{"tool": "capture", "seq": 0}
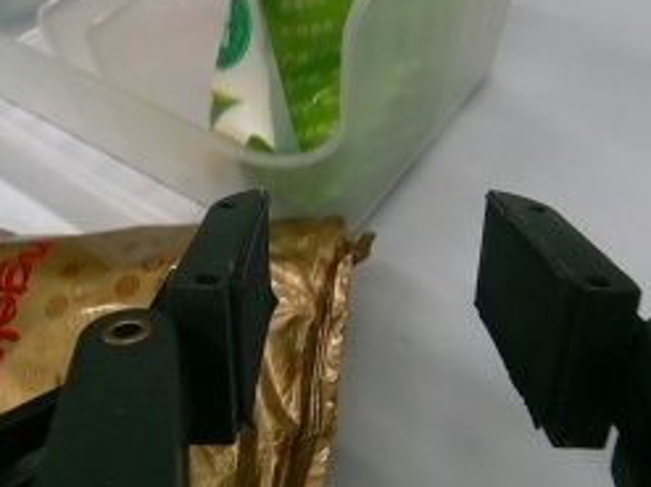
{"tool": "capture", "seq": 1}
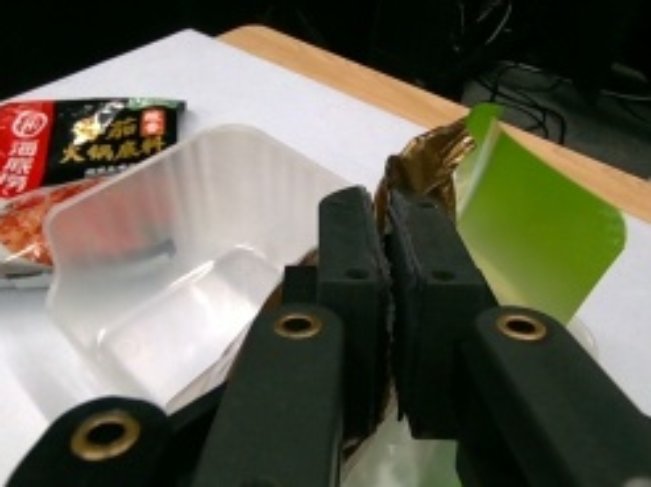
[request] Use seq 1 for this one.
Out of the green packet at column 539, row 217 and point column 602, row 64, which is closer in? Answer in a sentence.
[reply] Between the green packet at column 539, row 217 and point column 602, row 64, the one more in the foreground is the green packet at column 539, row 217.
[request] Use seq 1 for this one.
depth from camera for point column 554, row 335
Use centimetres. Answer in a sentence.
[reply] Looking through the camera, point column 554, row 335 is about 6.8 cm away.
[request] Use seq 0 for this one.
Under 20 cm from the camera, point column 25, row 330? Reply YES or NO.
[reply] YES
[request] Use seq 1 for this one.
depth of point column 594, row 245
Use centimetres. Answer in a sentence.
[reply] The image puts point column 594, row 245 at a depth of 13.4 cm.
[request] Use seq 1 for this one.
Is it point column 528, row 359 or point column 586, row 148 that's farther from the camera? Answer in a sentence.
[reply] For point column 528, row 359 versus point column 586, row 148, the deeper object is point column 586, row 148.
